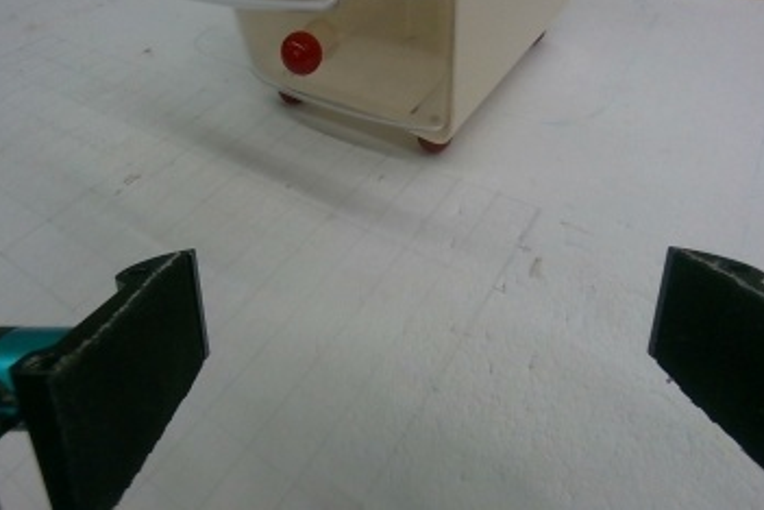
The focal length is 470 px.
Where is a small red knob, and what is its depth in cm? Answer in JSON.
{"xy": [301, 46], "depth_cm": 19.3}
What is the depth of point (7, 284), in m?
0.198
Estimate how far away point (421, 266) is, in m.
0.189
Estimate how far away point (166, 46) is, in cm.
33.3
